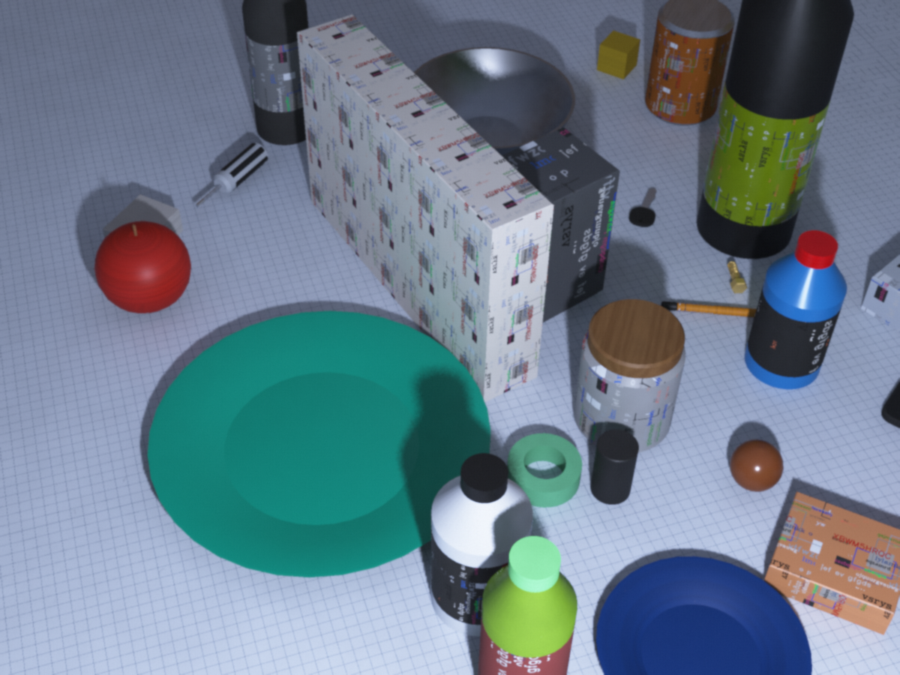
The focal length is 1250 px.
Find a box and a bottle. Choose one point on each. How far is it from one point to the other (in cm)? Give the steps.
Box: at (426, 204), depth ≈ 95.2 cm
Bottle: at (796, 313), depth ≈ 96.2 cm
Gap in the image plane ≈ 29.8 cm
Depth gap = 96.2 - 95.2 = 1.0 cm
Total distance = sqrt(gap in the image plane^2 + depth gap^2) = sqrt(29.8^2 + 1.0^2) = 29.8 cm
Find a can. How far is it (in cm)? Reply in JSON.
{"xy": [688, 60], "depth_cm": 120.7}
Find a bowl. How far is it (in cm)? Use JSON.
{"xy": [502, 94], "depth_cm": 127.3}
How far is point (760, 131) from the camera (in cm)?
103.2
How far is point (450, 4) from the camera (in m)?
1.419
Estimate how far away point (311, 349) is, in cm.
103.2
